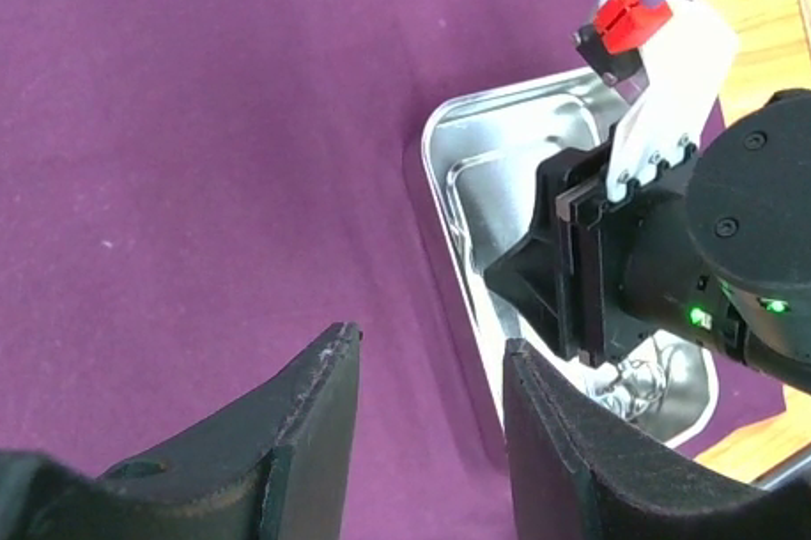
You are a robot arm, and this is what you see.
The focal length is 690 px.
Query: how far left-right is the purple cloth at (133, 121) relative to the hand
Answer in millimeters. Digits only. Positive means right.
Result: -150
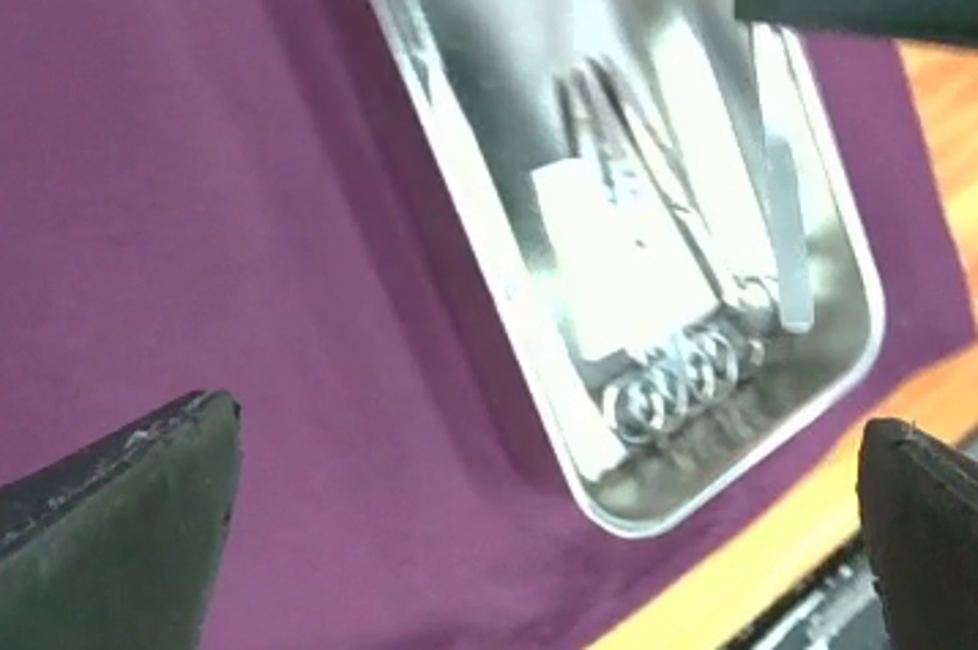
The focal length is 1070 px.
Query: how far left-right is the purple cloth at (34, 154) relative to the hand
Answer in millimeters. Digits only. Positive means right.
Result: -139
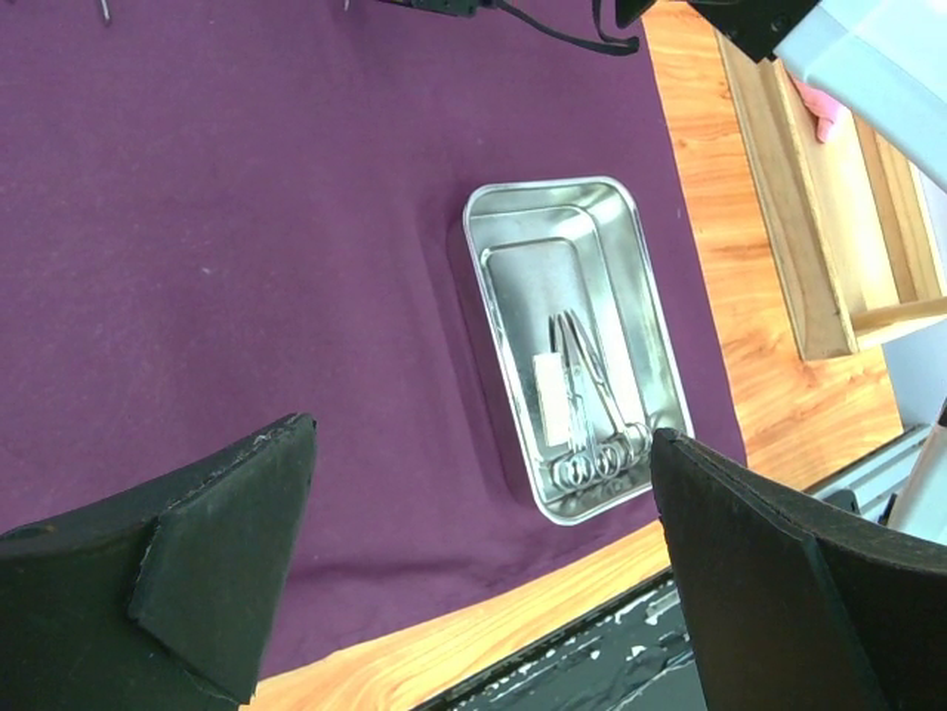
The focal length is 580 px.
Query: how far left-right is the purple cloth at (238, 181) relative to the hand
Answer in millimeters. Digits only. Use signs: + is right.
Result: -156
